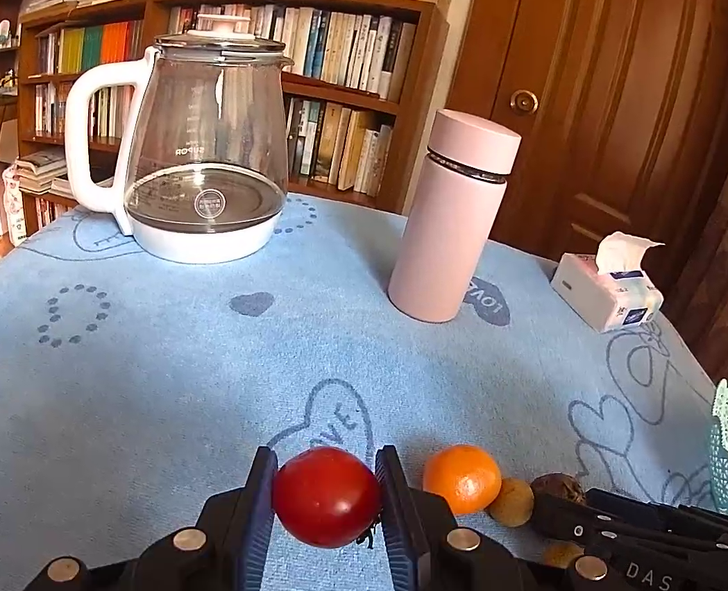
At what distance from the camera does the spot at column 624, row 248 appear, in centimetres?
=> The camera is 42.4 centimetres from the spot at column 624, row 248.
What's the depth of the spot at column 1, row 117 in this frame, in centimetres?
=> Around 118.6 centimetres.
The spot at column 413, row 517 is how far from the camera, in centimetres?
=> The spot at column 413, row 517 sits about 8.1 centimetres away.
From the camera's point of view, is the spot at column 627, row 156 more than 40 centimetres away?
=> Yes.
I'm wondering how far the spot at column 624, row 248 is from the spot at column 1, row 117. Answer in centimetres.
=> They're about 207.2 centimetres apart.
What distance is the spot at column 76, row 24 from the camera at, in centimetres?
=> Roughly 109.8 centimetres.
